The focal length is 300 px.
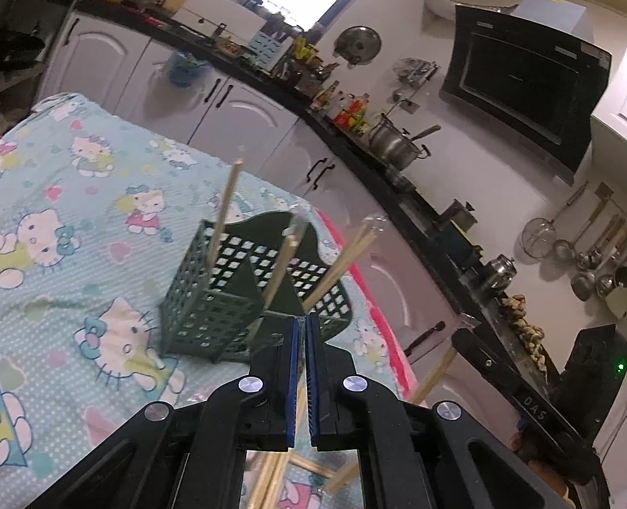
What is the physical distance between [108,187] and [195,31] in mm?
1542

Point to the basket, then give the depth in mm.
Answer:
(210, 306), 231 mm

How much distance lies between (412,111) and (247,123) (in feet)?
3.207

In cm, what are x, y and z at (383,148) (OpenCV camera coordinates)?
(31.1, -46.3, 122.8)

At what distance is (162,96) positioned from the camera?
1054mm

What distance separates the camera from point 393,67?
1750 mm

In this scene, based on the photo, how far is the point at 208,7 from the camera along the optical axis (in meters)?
1.201

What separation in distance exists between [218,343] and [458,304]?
0.529m

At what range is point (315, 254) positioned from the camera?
0.336m

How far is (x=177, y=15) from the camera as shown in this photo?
115.4cm

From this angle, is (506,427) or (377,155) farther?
(377,155)

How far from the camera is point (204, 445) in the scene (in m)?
0.052

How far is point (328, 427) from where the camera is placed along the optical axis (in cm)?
6.6

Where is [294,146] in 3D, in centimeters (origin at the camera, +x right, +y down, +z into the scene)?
(-8.4, -50.3, 133.4)

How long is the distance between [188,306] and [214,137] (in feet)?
4.192

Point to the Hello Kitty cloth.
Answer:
(30, 248)

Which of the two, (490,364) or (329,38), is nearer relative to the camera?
(490,364)

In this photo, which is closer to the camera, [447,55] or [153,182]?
[153,182]

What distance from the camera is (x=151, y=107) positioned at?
3.503 ft
